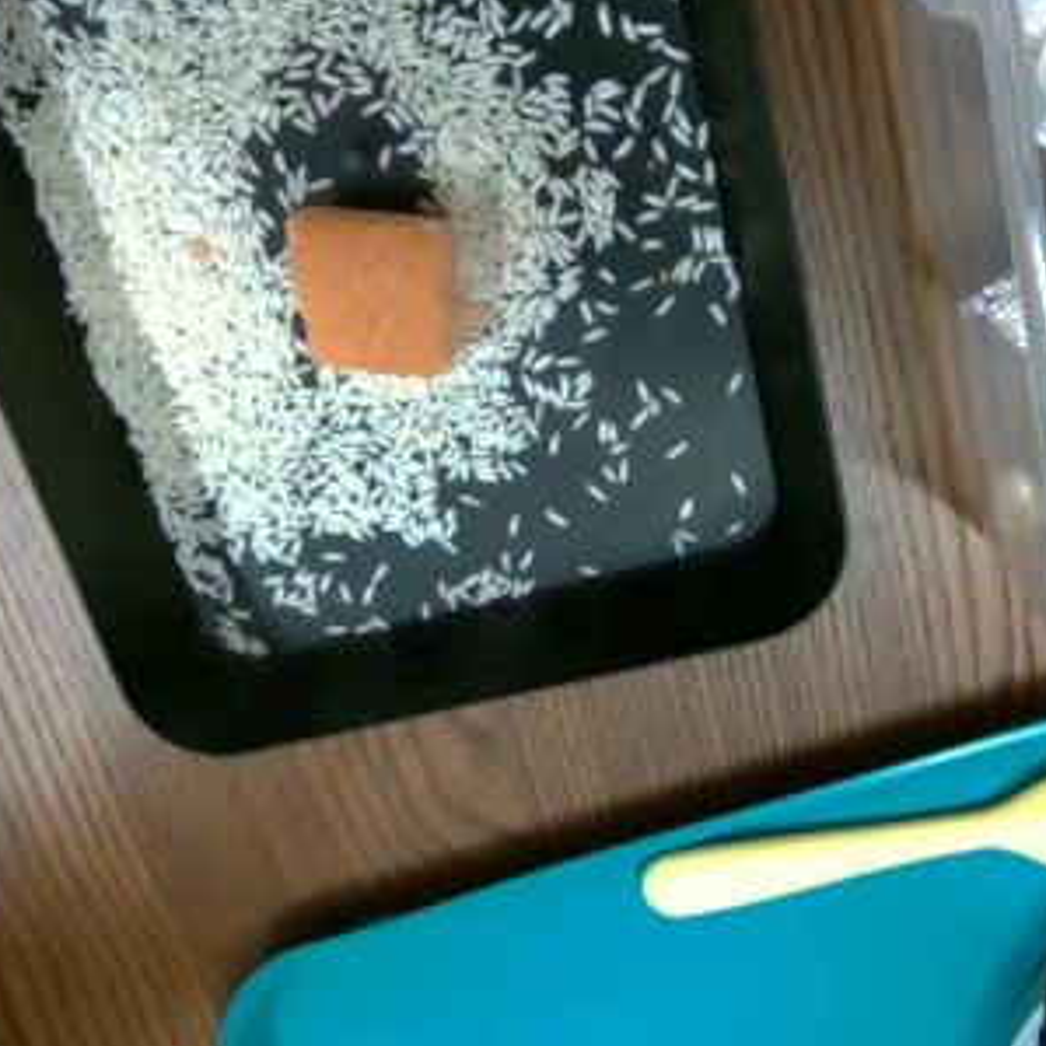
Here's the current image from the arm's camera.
Taking x to grow rightward, would the offset dx = x_centre - x_object for the black tray at pixel (222, 701) be positive or negative?
Answer:
positive
For the black tray at pixel (222, 701) to come early in a sideways sweep across the picture, which side should the sweep start on, left or right?
Answer:
left
